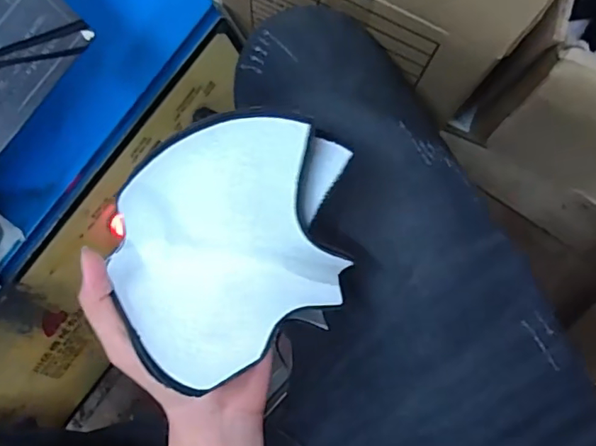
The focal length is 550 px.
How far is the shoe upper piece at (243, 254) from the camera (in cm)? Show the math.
Endpoints: (218, 116), (218, 387)
Physical span ≈ 17.1 cm
Span in the image = 387 - 116 = 271 px
Depth = focal length * physical span / span in the image = 550 * 17.1 / 271 = 34.7 cm
